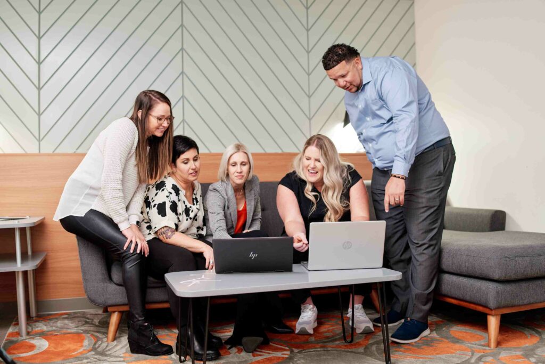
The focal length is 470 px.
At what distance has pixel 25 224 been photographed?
2391 millimetres

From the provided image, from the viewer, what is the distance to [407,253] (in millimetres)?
2465

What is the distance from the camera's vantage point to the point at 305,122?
11.6 feet

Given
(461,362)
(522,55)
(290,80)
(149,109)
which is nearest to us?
(461,362)

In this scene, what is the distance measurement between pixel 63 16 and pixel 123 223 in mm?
1668

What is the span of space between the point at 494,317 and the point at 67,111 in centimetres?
273

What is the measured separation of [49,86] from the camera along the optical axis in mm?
3053

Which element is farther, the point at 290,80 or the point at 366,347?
the point at 290,80

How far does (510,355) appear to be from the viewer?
2.00 metres

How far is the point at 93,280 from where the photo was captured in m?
2.33

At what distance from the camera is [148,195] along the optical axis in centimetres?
240

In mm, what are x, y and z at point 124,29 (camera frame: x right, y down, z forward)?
(-992, -1019, 3174)

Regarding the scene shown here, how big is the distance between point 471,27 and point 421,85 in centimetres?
131

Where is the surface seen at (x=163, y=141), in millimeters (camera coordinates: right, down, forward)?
(-549, -203, 2379)

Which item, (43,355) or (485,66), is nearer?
(43,355)

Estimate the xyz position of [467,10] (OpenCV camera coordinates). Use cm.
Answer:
(137, -120, 333)

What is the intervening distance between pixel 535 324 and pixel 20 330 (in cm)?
261

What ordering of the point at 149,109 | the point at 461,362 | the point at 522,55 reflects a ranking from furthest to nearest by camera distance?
1. the point at 522,55
2. the point at 149,109
3. the point at 461,362

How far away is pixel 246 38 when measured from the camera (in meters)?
3.42

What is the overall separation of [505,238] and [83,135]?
102 inches

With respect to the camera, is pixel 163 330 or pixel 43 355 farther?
pixel 163 330

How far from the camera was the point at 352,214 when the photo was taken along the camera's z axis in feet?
7.97

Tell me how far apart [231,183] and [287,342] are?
2.87ft
